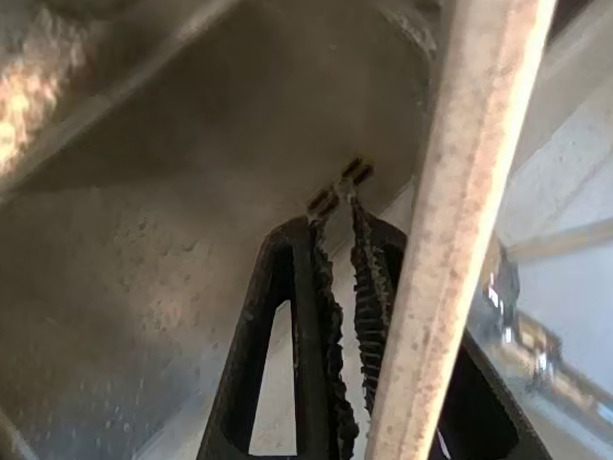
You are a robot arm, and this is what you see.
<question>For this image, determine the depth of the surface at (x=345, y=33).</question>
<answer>Approx. 50.0 centimetres.</answer>
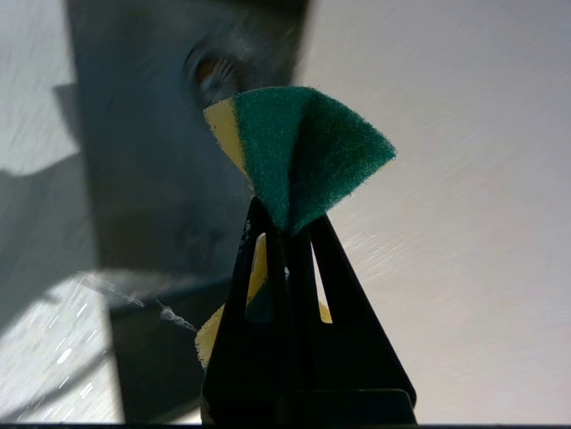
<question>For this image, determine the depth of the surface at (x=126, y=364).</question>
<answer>Approx. 23.8 centimetres.</answer>
